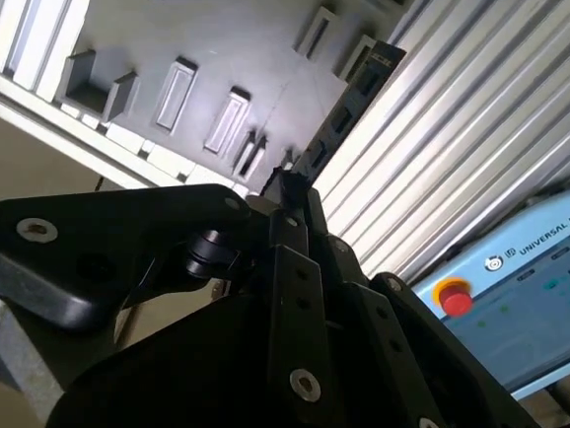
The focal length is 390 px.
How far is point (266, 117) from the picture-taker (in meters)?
0.324

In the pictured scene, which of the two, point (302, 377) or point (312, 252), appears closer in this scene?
point (302, 377)

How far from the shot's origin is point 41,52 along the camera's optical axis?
0.304 m

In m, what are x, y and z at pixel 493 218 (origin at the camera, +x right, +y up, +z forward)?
(0.204, -0.004, 0.382)

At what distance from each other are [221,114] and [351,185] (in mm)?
134

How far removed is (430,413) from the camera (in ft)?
0.221

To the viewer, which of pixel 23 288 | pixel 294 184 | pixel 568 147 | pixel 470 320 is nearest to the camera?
pixel 23 288

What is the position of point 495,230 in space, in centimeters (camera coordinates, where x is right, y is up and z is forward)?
(19.5, -1.5, 36.1)

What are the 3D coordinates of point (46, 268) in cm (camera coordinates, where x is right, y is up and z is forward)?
(-4.0, -0.9, 6.4)

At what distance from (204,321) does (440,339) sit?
6.0 centimetres

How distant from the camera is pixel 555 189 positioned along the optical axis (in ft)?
1.207

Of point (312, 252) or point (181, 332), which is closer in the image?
point (181, 332)

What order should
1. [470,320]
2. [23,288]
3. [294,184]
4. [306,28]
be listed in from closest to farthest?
[23,288] → [294,184] → [306,28] → [470,320]

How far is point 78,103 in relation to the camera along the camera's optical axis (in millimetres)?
282

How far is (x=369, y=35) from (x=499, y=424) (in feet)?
0.926

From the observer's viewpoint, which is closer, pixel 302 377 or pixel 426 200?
pixel 302 377

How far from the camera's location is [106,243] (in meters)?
0.076

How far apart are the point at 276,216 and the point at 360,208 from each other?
26.6 cm

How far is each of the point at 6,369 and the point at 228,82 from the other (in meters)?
0.273

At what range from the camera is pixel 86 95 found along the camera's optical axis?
294 mm

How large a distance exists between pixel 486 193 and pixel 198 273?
34.1 cm

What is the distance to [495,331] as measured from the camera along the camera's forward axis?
0.414 m

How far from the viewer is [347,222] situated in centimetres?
38.3
